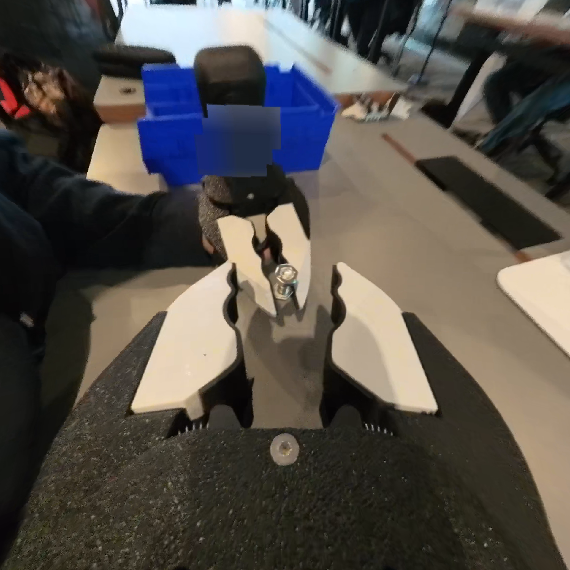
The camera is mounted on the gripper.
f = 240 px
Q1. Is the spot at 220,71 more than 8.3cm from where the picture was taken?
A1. yes

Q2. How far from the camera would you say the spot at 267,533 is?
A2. 3.8cm

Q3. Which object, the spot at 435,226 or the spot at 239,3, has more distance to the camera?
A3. the spot at 239,3

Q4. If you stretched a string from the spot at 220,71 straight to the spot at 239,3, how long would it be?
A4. 482.0cm

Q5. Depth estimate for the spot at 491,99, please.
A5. 165.3cm

